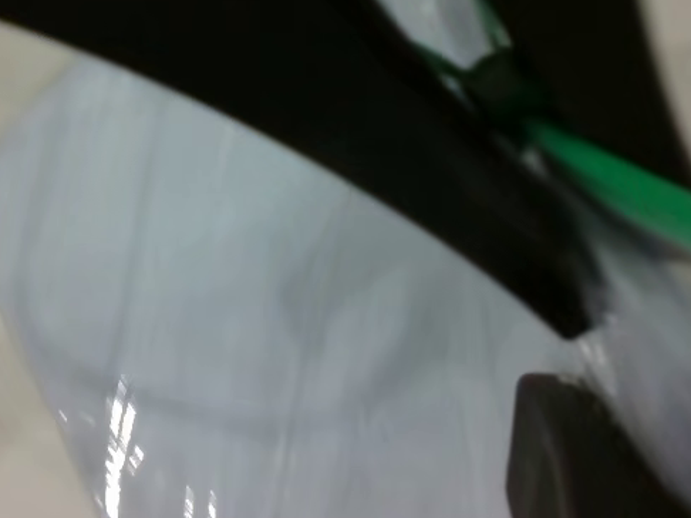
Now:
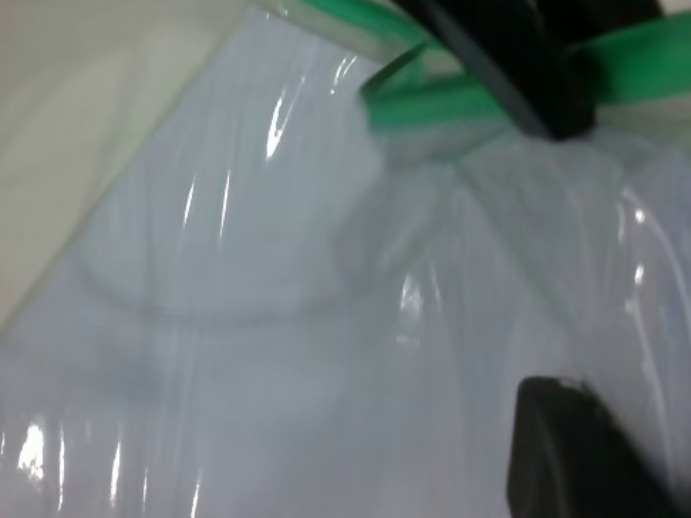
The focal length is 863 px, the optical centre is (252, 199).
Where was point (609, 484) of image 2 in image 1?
on the gripper
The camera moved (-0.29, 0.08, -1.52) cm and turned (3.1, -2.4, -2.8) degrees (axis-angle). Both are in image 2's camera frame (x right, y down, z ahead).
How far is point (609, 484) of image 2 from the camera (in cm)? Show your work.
In image 1: it moves with the camera, so can't triangulate
Depth ≈ 9.9 cm
